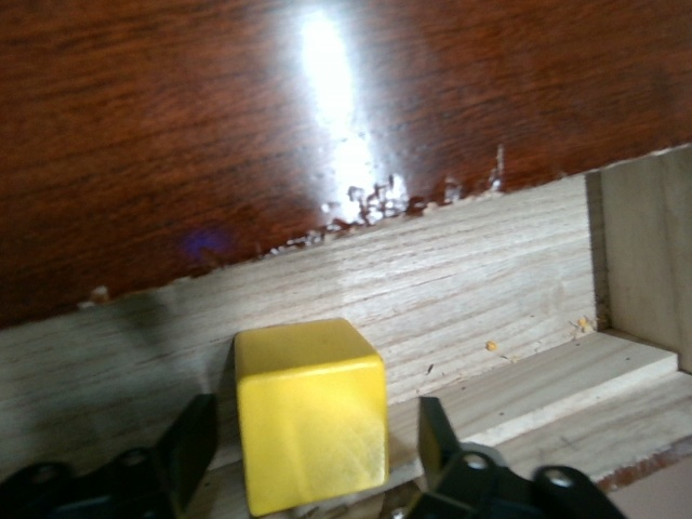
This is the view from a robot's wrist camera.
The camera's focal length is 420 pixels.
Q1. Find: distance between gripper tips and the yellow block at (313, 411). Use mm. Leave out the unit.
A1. 30

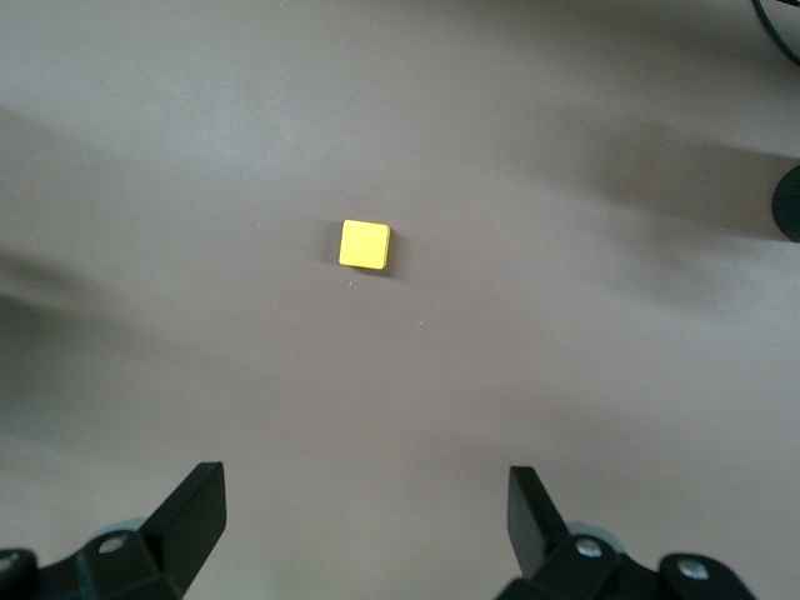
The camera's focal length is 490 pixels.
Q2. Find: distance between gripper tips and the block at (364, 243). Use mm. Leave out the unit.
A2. 394

